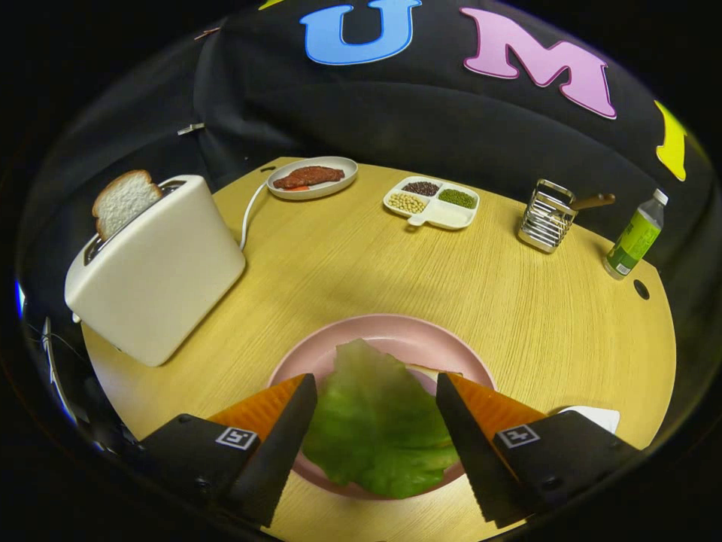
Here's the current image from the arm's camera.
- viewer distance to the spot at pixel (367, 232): 0.37 m
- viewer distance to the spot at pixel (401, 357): 0.22 m
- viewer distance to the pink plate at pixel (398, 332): 0.23 m
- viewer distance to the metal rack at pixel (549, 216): 0.29 m
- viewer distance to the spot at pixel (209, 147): 0.70 m
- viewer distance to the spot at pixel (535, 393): 0.18 m
